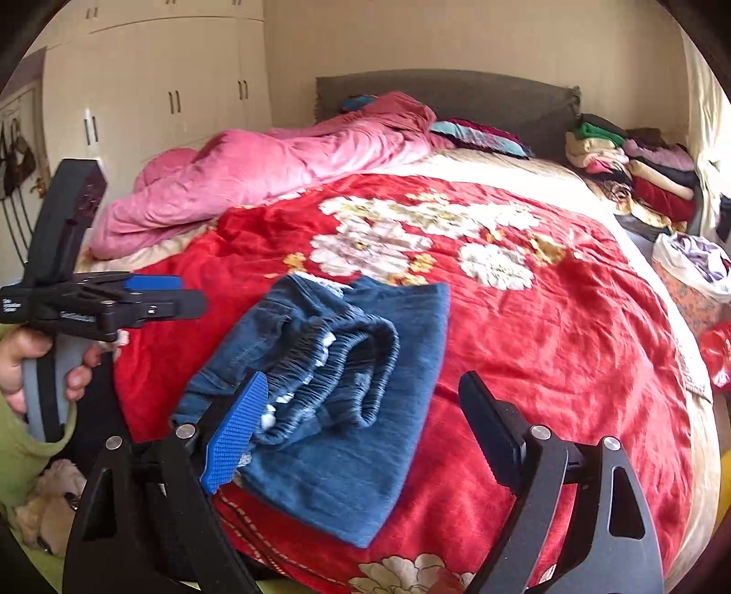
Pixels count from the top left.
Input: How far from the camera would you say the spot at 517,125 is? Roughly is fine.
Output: 1.47 metres
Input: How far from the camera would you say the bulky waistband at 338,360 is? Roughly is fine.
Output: 0.19 metres
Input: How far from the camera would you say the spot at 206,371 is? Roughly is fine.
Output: 0.20 metres
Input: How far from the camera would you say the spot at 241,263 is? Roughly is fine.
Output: 0.40 metres
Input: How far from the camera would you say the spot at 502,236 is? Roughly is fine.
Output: 0.41 metres
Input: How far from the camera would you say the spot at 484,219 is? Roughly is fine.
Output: 0.46 metres
